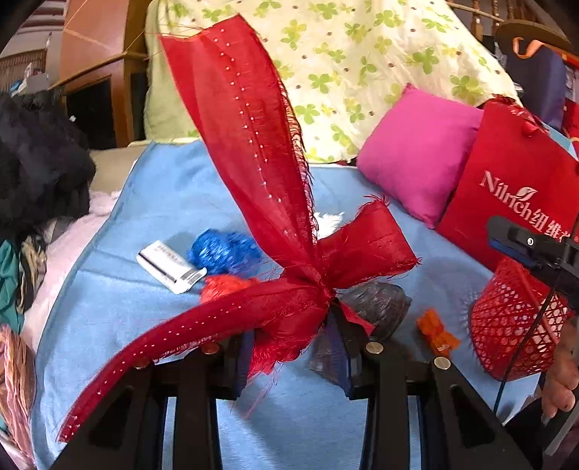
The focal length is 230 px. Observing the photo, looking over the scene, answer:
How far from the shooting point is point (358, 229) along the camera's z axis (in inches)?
4.63

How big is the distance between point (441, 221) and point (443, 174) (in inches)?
4.26

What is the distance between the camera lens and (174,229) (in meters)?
0.395

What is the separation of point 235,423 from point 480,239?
0.527 meters

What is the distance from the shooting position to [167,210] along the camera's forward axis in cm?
44.6

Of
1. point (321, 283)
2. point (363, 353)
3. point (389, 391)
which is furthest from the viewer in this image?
point (321, 283)

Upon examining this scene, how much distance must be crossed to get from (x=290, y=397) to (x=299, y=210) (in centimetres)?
19.7

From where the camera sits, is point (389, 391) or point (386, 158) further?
point (386, 158)

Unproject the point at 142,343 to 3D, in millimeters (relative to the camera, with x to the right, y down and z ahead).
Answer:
(-52, 37, 63)

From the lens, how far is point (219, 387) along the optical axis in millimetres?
60

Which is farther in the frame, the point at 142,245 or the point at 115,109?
the point at 115,109

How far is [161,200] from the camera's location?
47.7 centimetres

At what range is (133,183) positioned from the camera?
1.595 feet

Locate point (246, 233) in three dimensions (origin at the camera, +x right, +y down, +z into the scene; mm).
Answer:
(-75, -2, 399)

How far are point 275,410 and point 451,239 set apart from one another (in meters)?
0.489

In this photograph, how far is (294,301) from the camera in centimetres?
10.0

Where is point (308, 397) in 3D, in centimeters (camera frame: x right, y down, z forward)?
(2.0, 16.2, 19.1)

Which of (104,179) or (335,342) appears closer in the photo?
(335,342)

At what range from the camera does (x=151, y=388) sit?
0.167 ft

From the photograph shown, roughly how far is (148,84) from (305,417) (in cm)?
118.7

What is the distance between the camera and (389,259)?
10.9 cm

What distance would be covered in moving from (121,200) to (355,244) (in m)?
0.565

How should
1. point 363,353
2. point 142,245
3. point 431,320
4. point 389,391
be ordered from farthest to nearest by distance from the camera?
point 142,245 > point 431,320 > point 363,353 > point 389,391
